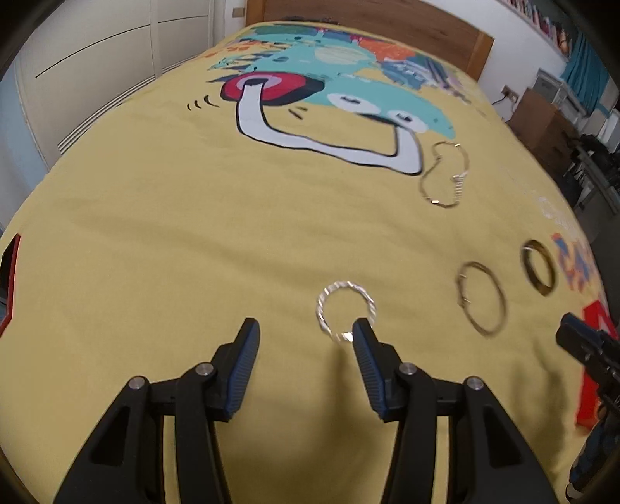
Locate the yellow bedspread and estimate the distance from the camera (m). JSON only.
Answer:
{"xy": [154, 232], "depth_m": 0.166}

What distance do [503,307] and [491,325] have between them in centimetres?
2.9

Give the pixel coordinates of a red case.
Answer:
(9, 279)

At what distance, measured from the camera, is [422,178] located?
229 millimetres

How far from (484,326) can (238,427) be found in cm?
19.6

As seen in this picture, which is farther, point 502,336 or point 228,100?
point 228,100

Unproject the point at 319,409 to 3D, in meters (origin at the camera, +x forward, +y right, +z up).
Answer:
(0.119, 0.007, -0.086)

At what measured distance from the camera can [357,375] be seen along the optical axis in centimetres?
13.1

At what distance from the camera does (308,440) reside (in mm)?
109

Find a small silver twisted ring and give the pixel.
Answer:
(341, 286)

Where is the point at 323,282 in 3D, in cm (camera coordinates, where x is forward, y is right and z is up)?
(15.9, 1.1, -1.4)

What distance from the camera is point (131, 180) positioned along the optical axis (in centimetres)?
19.8

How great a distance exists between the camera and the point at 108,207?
0.177 m

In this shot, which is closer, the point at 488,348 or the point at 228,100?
the point at 488,348

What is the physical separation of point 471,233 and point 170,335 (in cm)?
27.6

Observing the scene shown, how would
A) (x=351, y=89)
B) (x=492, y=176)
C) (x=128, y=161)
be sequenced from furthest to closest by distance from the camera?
(x=351, y=89) > (x=492, y=176) > (x=128, y=161)

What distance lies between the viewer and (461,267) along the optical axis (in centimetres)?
17.8

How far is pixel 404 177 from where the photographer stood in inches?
8.85

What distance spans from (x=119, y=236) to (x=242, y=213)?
0.117 m

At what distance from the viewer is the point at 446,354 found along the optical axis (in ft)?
0.459
